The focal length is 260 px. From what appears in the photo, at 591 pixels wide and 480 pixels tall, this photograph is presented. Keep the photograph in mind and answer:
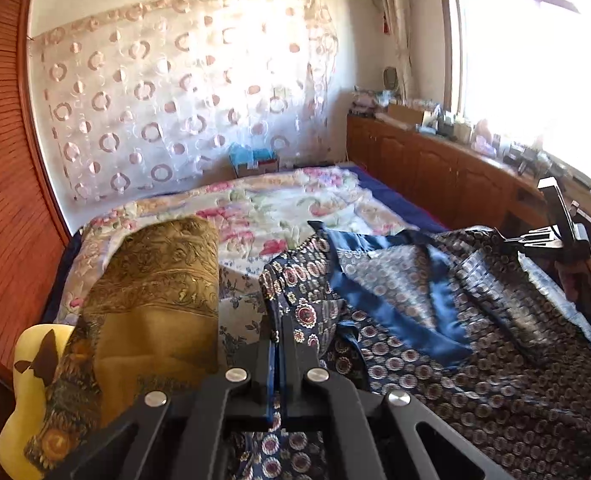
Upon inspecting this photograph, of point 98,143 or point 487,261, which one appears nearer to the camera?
point 487,261

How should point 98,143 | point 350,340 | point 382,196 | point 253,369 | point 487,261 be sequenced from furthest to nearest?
point 98,143 > point 382,196 > point 487,261 > point 350,340 > point 253,369

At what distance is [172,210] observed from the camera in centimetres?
101.2

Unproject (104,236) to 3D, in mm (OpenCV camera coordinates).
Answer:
(-752, -27, 824)

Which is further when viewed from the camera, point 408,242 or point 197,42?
point 197,42

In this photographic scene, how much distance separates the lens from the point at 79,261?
2.232 feet

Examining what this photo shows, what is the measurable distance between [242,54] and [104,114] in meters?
1.016

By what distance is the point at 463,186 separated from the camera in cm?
121.4

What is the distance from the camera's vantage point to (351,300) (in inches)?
10.92

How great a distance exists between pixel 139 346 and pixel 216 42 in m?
1.864

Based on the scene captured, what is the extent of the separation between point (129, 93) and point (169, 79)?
0.284 metres

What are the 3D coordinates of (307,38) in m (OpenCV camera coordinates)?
(0.121, -1.501, 1.496)

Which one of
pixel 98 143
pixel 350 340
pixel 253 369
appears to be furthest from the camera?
pixel 98 143

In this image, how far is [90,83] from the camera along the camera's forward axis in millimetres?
1055

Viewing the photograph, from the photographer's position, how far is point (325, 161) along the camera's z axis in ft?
6.822

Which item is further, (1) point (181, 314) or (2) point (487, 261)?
(2) point (487, 261)

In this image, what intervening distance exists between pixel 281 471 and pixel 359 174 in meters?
1.380

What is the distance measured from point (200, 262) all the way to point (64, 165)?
191.1 cm

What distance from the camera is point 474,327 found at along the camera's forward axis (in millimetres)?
235

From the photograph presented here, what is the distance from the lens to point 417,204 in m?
1.586

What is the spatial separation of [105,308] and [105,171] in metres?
1.771

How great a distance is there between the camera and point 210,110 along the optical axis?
156.4 centimetres

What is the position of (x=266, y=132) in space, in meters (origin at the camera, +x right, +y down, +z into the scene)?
(-0.203, -0.799, 1.803)
